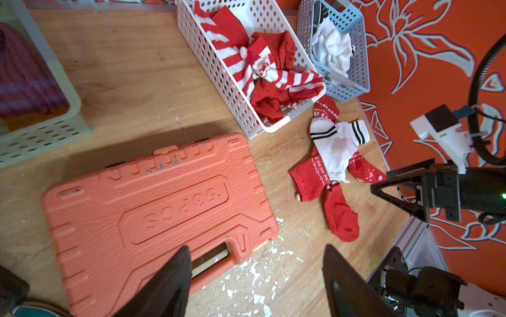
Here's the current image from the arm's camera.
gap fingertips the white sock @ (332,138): 42 centimetres.
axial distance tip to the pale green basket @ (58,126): 14 centimetres.
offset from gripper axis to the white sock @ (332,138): 20 centimetres to the right and 9 centimetres down.
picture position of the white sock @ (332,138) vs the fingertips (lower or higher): Higher.
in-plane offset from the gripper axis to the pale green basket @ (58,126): 23 centimetres to the left and 2 centimetres up.
